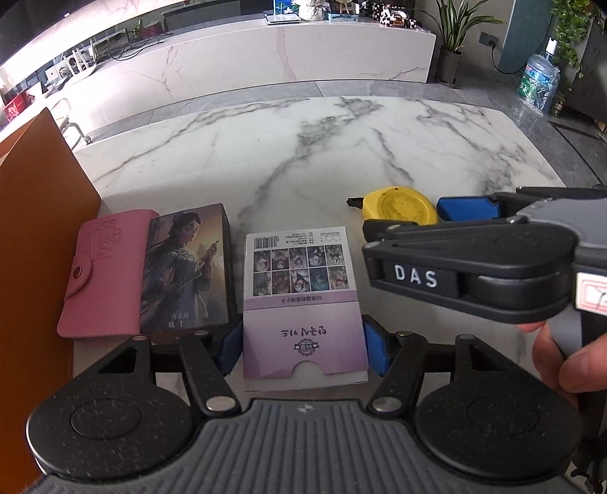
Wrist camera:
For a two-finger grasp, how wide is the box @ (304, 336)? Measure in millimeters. 58 millimeters
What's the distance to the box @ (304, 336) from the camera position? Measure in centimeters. 13.1 centimeters
